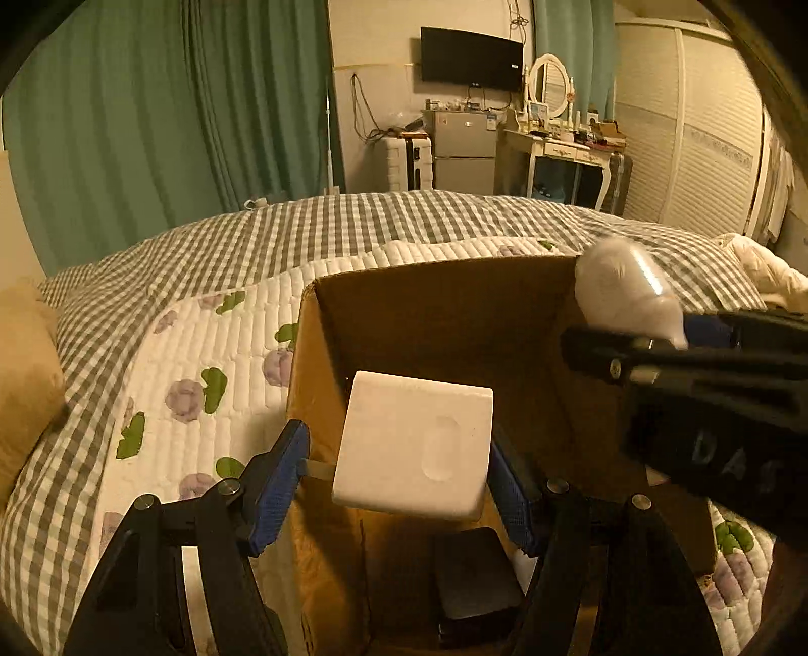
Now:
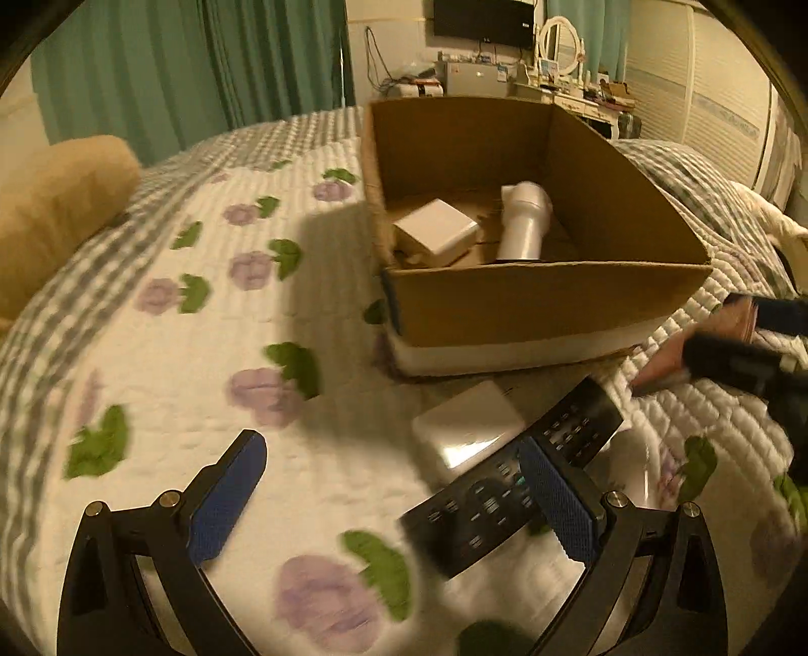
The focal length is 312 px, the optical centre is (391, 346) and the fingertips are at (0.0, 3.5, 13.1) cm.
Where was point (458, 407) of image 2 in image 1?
out of view
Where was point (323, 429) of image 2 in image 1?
out of view
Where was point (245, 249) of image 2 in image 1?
[190, 465]
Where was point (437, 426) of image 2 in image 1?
out of view
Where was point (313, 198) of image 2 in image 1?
[263, 379]
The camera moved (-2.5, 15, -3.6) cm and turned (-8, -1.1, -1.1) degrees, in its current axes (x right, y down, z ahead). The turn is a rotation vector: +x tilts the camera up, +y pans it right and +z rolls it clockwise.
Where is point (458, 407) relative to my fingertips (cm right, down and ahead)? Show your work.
Same point in image 1: out of view, so can't triangulate
Depth ≈ 16.7 cm
Right of the camera ≈ 3.7 cm
Down from the camera ≈ 3.4 cm
Offset = (right, down, depth) - fingertips = (3.7, 3.4, 16.7) - (0.0, 3.5, 13.1) = (3.7, -0.1, 3.6) cm
Would closing now pinch that exact spot? no
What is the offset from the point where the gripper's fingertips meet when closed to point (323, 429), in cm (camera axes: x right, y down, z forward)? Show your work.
Same point in image 1: out of view, so can't triangulate
Depth ≈ 16.3 cm
Right of the camera ≈ -3.7 cm
Down from the camera ≈ 4.6 cm
Offset = (right, down, depth) - fingertips = (-3.7, 4.6, 16.3) - (0.0, 3.5, 13.1) = (-3.7, 1.1, 3.2) cm
Would closing now pinch that exact spot? no
